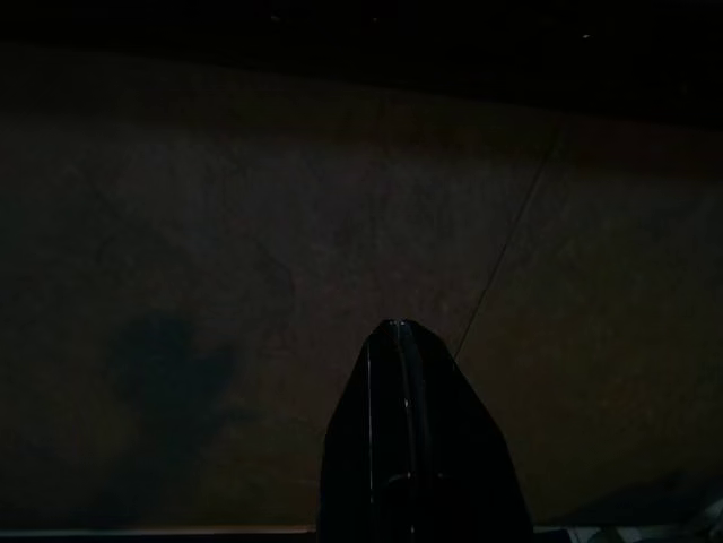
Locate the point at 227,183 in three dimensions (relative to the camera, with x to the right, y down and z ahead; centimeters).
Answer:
(-8.5, -5.0, 29.5)

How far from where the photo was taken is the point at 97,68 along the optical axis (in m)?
0.24

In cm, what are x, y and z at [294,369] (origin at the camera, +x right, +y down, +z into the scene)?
(-5.9, 10.0, 41.8)

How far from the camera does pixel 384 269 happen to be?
349 mm

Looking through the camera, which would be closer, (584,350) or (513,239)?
(513,239)

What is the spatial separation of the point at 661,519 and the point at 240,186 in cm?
89.5

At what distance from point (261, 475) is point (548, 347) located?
36.5 cm

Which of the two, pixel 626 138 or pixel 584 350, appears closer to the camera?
pixel 626 138

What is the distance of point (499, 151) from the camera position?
288 mm

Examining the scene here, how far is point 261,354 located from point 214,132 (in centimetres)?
20.7

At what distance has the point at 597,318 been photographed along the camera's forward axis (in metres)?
0.40

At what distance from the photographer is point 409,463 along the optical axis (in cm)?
6.8

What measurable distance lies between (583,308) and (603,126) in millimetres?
170

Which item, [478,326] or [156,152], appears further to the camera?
[478,326]

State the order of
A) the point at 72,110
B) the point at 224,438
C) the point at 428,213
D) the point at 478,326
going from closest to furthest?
1. the point at 72,110
2. the point at 428,213
3. the point at 478,326
4. the point at 224,438

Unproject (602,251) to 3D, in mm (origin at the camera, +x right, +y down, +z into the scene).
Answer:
(190, -6, 350)

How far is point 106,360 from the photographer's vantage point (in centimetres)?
39.9

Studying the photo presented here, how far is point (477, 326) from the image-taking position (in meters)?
0.40

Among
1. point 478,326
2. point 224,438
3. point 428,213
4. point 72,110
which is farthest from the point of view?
point 224,438

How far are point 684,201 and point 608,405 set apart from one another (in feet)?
0.86

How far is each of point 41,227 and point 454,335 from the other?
328 millimetres

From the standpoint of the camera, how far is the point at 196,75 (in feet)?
0.82

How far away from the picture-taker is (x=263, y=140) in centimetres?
27.7
